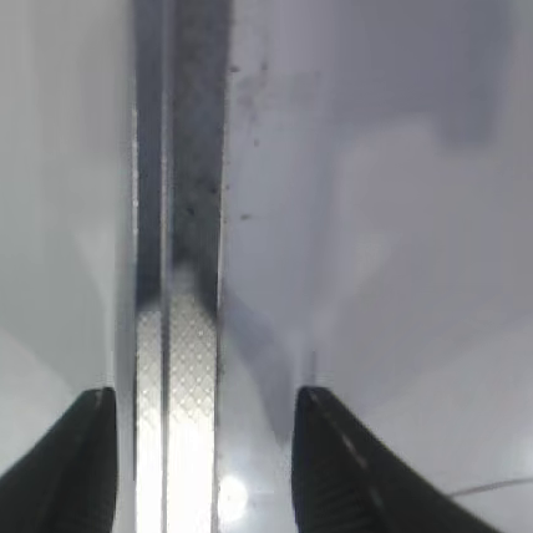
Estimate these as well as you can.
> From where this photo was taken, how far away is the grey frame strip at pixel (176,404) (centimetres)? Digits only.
12.3
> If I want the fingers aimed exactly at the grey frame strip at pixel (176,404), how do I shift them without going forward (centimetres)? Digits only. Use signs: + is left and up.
(0.6, 0.4)
